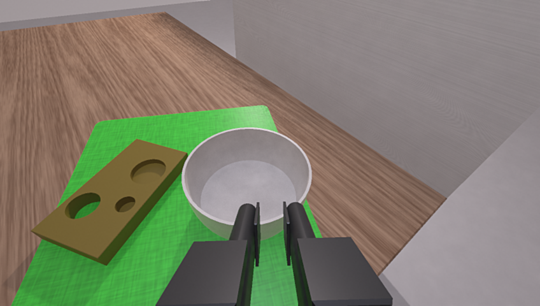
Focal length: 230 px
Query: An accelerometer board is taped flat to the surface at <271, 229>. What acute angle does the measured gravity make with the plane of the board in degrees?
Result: 4
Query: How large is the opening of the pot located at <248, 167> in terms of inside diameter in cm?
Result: 13.1
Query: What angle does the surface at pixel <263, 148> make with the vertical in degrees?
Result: 11
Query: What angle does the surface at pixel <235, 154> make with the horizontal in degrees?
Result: 74
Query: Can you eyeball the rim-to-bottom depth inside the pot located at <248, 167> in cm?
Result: 5.0
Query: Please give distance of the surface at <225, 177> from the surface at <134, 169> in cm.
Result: 11.4
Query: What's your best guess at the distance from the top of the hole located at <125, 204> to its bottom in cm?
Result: 1.1
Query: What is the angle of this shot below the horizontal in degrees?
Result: 44
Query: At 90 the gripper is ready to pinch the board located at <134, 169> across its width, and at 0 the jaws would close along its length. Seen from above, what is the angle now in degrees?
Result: 71
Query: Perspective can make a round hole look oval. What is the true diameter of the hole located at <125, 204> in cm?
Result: 2.0
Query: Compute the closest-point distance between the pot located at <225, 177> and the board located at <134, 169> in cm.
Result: 3.7
